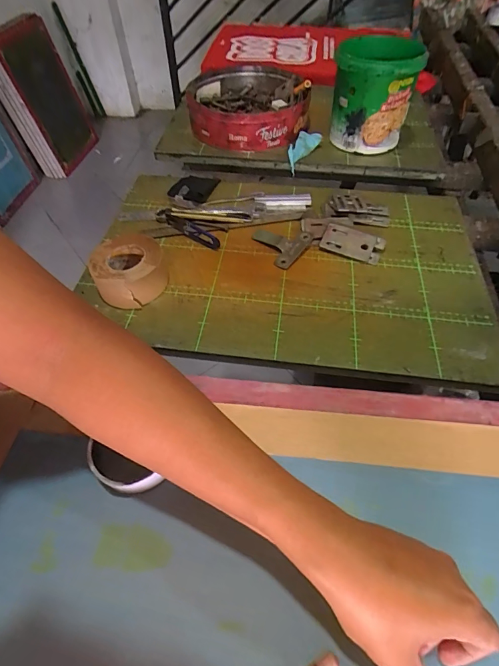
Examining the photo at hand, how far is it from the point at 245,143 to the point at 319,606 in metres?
0.762

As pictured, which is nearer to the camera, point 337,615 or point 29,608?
point 337,615

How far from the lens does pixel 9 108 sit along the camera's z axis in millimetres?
1935

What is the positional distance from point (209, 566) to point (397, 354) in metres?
0.323

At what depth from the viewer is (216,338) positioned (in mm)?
500

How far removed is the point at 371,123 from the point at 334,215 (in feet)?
0.781

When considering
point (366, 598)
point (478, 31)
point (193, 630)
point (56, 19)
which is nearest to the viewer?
point (366, 598)

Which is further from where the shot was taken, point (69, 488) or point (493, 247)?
point (493, 247)

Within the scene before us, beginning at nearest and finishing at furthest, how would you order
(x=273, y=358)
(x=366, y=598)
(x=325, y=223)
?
(x=366, y=598), (x=273, y=358), (x=325, y=223)

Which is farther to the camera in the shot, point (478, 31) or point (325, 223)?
point (478, 31)

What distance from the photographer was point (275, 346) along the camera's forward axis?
494 mm

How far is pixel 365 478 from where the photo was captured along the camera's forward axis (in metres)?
0.343

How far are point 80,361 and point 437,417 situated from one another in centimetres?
32.5

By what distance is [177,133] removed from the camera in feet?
2.716

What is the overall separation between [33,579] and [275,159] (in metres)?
0.757

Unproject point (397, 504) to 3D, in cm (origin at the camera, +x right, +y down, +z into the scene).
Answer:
(12.7, 14.8, 32.7)

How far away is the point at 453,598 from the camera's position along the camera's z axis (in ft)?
0.757

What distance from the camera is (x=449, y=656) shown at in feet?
0.841

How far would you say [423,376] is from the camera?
0.470 meters

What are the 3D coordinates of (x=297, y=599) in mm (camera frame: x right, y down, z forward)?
(37, 205, 292)

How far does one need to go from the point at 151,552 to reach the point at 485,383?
1.354 ft

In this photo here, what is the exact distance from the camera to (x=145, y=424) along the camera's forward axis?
0.839 ft

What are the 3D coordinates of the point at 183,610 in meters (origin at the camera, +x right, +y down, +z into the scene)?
(-0.051, 0.213, 0.291)
